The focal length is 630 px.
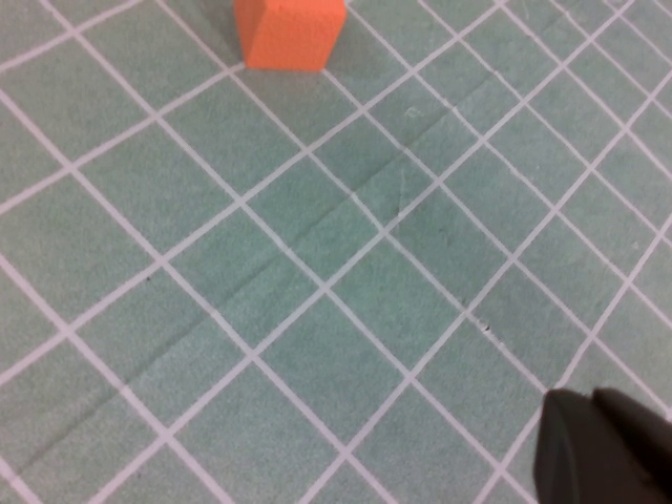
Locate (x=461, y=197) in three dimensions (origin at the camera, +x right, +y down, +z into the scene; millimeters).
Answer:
(61, -29, 291)

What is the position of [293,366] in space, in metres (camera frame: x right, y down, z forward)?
(-0.013, 0.039, 0.234)

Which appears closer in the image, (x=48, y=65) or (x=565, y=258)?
(x=48, y=65)

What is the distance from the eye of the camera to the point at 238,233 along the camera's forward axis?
247 millimetres

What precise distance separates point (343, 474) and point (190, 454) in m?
0.054

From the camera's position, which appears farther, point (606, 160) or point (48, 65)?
point (606, 160)

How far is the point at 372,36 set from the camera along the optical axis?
31.2cm

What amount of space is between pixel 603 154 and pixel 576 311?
0.318 feet

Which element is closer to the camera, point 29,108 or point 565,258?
point 29,108

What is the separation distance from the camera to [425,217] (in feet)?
0.921

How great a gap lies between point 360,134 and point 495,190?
0.229 ft

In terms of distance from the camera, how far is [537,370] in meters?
0.269

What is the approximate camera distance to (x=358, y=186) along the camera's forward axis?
10.82 inches

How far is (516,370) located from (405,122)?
0.403 feet

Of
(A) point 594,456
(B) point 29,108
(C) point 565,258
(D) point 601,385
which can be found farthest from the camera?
(C) point 565,258

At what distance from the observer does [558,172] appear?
31.9 centimetres

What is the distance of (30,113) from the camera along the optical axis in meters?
0.238

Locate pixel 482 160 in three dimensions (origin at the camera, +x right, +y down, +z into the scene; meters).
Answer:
(0.074, -0.048, 0.305)

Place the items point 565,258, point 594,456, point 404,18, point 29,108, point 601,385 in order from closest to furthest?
point 594,456
point 29,108
point 601,385
point 565,258
point 404,18

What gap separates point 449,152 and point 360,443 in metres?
0.143

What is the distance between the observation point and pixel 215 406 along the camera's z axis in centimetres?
21.9

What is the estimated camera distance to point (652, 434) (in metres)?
0.095

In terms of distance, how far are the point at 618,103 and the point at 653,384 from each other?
0.160 meters
